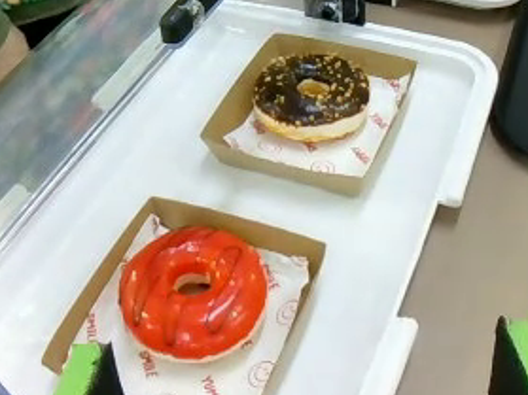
If the robot picked up the red-glazed donut seen at (192, 288), it would carry it to the chocolate donut seen at (311, 95) by moving it to the right in the frame.
Considering only the image's vertical axis, the way the chocolate donut seen at (311, 95) lies from the red-glazed donut seen at (192, 288) is up.
